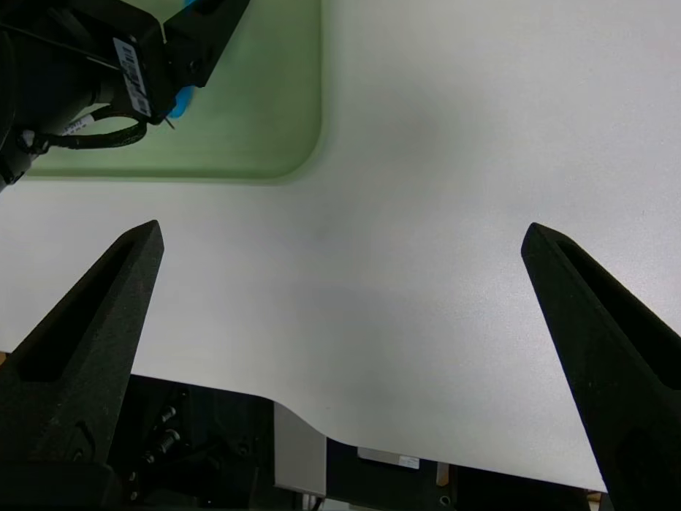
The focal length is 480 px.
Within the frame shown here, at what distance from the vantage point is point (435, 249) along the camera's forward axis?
26.6 centimetres

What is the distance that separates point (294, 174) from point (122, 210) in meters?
0.125

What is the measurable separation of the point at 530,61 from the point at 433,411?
19.6cm

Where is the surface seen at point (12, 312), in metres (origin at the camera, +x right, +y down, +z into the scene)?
(-0.259, 0.045, 0.351)

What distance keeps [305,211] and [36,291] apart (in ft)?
0.740

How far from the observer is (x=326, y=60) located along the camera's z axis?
10.12 inches

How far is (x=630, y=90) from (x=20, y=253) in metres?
0.396

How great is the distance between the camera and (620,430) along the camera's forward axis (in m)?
0.079

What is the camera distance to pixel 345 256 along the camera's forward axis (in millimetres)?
279

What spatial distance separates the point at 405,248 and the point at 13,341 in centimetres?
32.0

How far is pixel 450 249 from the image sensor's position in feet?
0.867

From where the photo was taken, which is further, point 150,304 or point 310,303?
point 150,304

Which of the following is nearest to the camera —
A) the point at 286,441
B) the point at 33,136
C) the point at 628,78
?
the point at 33,136

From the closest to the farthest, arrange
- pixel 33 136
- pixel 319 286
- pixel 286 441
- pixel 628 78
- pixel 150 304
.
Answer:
1. pixel 33 136
2. pixel 628 78
3. pixel 319 286
4. pixel 150 304
5. pixel 286 441

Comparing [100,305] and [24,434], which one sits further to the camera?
[100,305]

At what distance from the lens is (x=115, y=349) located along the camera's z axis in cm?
8.9

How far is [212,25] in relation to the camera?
20.8 centimetres

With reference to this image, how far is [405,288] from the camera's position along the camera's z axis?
0.274 meters

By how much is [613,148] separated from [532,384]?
0.423 feet

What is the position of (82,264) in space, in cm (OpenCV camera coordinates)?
(-18.5, 0.6, 32.4)

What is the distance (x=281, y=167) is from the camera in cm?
27.5

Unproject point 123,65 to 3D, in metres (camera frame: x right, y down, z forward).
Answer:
(-0.093, -0.081, 0.195)

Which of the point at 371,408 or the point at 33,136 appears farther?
the point at 371,408
